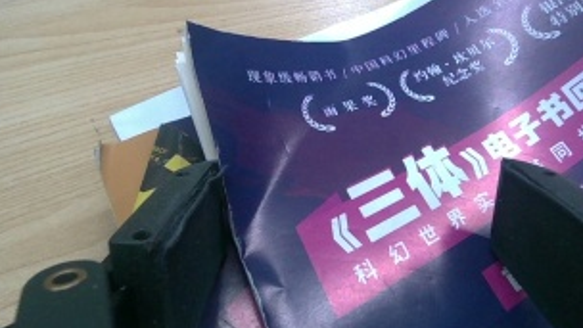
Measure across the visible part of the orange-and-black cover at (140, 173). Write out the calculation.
Physical size: about 2.2 cm
Opposite edges: (107, 185), (201, 153)
Size in the image = sqrt((201 - 107)^2 + (185 - 153)^2) = 99 px
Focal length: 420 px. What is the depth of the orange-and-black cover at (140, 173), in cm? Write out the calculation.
Distance = focal length * physical size / size in the image = 420 * 2.2 / 99 = 9.3 cm
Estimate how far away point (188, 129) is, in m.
0.101
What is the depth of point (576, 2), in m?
0.128
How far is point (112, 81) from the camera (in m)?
0.168
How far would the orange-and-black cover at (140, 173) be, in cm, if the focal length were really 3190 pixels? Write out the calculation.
Distance = focal length * physical size / size in the image = 3190 * 2.2 / 99 = 70.9 cm
